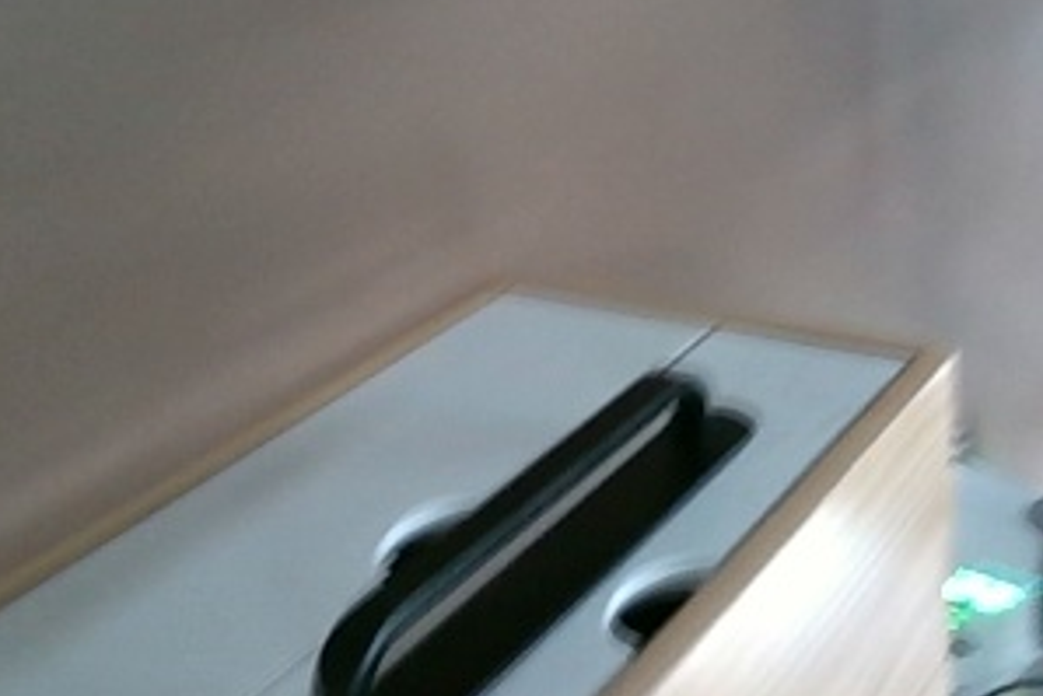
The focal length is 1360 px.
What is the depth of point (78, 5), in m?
0.39
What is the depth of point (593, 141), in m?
0.63
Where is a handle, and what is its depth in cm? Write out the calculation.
Pixel: (509, 596)
Opposite edges: (430, 525), (537, 641)
Span in the image = sqrt((537 - 430)^2 + (641 - 525)^2) = 158 px
Physical span: about 4.3 cm
Distance = focal length * physical span / span in the image = 1360 * 4.3 / 158 = 37.0 cm
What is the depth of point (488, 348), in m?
0.52
